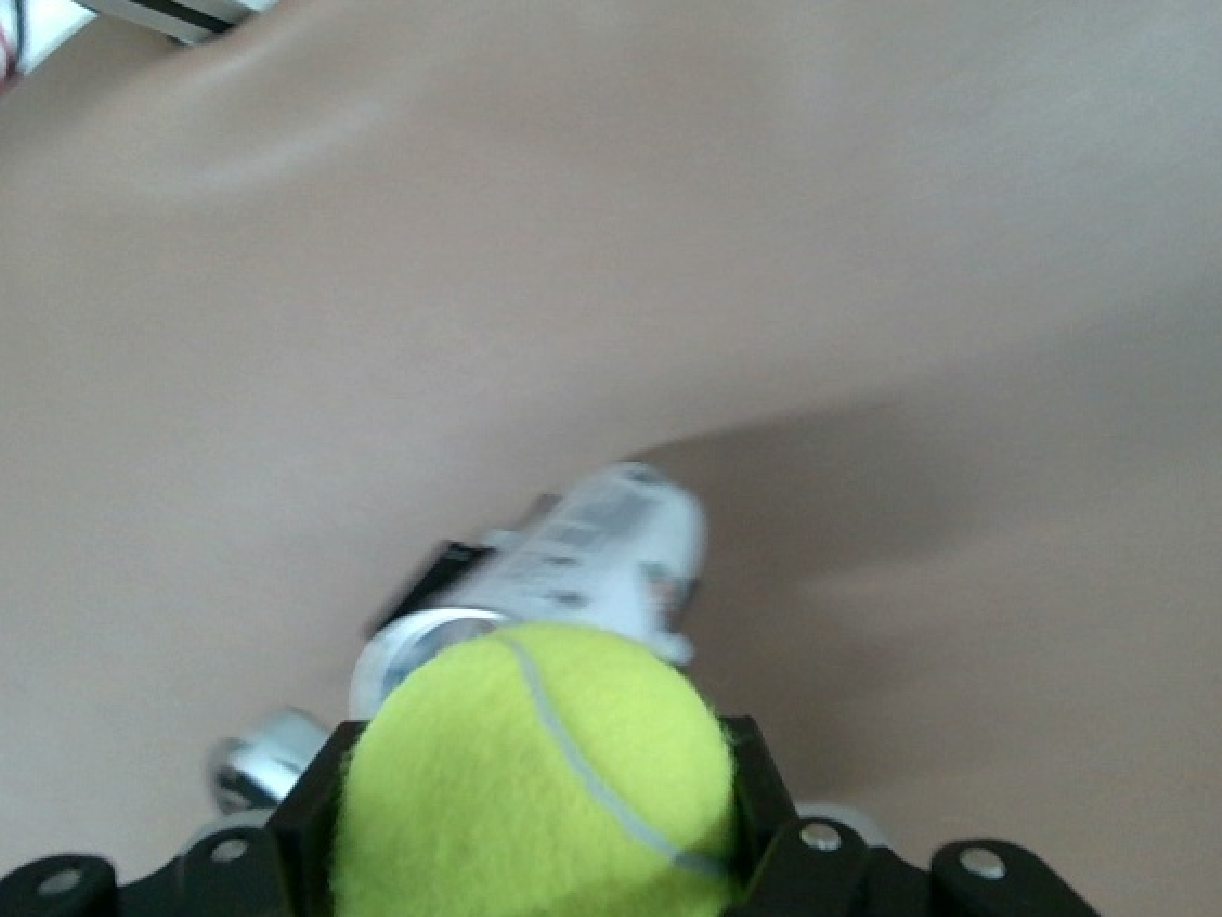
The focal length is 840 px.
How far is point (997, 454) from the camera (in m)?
0.38
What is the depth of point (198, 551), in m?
0.53
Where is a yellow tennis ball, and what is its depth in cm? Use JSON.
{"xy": [538, 811], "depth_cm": 11.4}
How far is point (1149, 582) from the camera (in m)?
0.38
